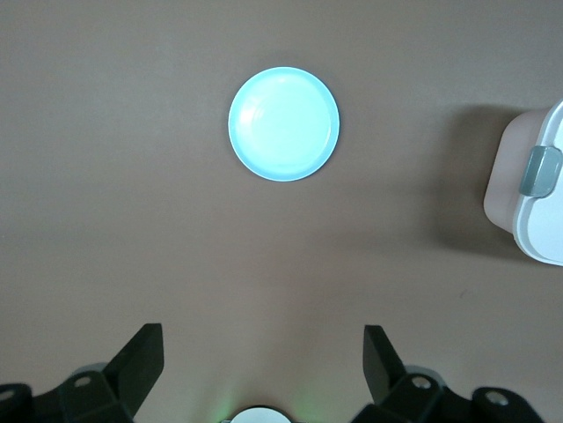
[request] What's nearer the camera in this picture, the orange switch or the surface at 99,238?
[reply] Not visible
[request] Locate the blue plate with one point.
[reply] 283,122
